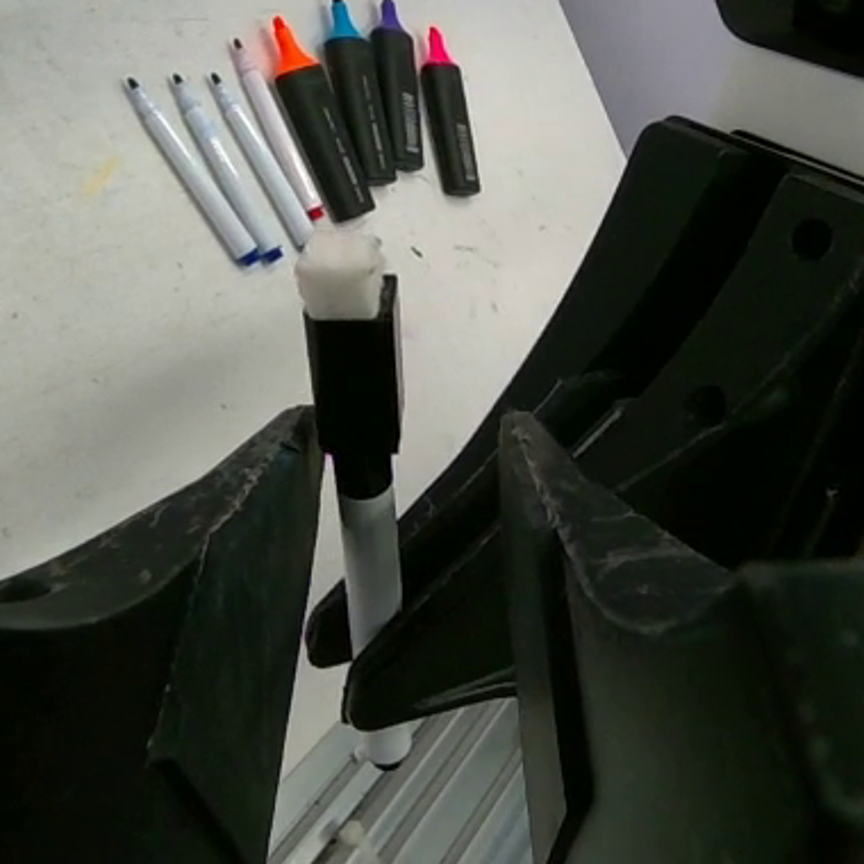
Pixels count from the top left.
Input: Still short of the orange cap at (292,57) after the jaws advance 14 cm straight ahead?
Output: yep
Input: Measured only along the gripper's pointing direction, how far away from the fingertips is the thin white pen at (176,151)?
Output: 20.0 cm
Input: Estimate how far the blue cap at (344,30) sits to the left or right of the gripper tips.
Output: 4.5 cm left
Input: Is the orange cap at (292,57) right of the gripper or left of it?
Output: left
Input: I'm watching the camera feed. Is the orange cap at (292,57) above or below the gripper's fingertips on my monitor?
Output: above
